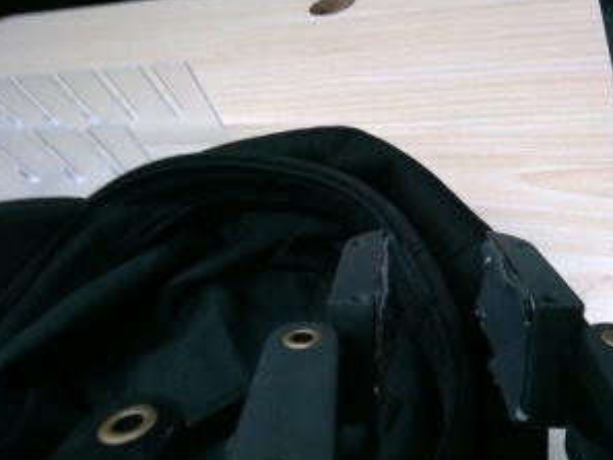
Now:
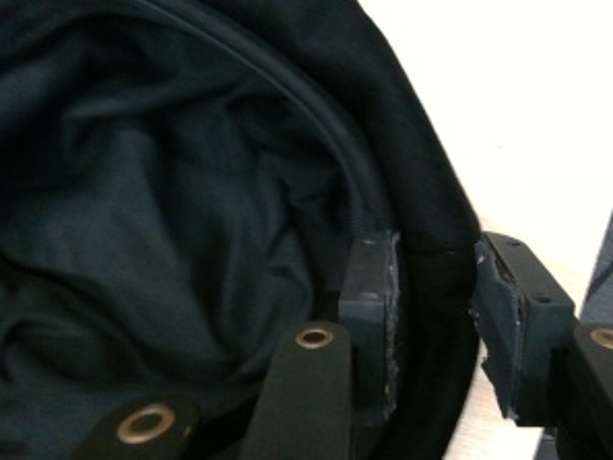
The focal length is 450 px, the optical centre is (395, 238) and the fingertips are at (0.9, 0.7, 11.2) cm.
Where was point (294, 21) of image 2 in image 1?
[328, 148]
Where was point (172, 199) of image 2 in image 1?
[241, 333]
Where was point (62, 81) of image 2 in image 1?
[169, 258]
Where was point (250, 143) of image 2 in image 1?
[307, 285]
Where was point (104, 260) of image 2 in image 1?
[181, 384]
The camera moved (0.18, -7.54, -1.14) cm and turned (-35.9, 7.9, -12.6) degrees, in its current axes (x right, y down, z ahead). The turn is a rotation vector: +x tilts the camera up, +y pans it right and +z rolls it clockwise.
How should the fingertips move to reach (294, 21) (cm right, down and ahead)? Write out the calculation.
Same point in image 1: (328, 148)
Lens distortion: small
Corrected for the turn = (328, 148) rotated by (35.9, -7.9, 12.6) degrees = (288, -291)
Parallax in y = -291 − 21 = -312 px
Pixels from centre = -291 − 238 = -529 px
Depth = (focal length × move down − pixels from centre × move ahead) / parallax = (450 × (-7.54) − (-529) × (-1.14)) / (-312) = (-3393 − 603.06) / (-312) = -3996.06 / (-312) = 12.8 cm
Right of the camera = (x − centre x) × depth / focal length = (294 − 395) × 12.8 / 450 = -2.9 cm
Down from the camera = (y − centre y) × depth / focal length = (21 − 238) × 12.8 / 450 = -6.2 cm
From the fingertips = (right, down, depth) − fingertips = (-2.9, -6.2, 12.8) − (0.9, 0.7, 11.2) = (-3.8, -6.9, 1.6) cm
Is that point where the fingertips would close? no
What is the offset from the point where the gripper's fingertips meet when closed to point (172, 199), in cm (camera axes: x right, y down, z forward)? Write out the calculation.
Same point in image 1: (241, 333)
Lens distortion: small
Corrected for the turn = (241, 333) rotated by (35.9, -7.9, 12.6) degrees = (161, -16)
Parallax in y = -16 − 199 = -215 px
Pixels from centre = -16 − 238 = -254 px
Depth = (focal length × move down − pixels from centre × move ahead) / parallax = (450 × (-7.54) − (-254) × (-1.14)) / (-215) = (-3393 − 289.56) / (-215) = -3682.56 / (-215) = 17.1 cm
Right of the camera = (x − centre x) × depth / focal length = (172 − 395) × 17.1 / 450 = -8.5 cm
Down from the camera = (y − centre y) × depth / focal length = (199 − 238) × 17.1 / 450 = -1.5 cm
From the fingertips = (right, down, depth) − fingertips = (-8.5, -1.5, 17.1) − (0.9, 0.7, 11.2) = (-9.4, -2.2, 5.9) cm
Is that point where the fingertips would close? no
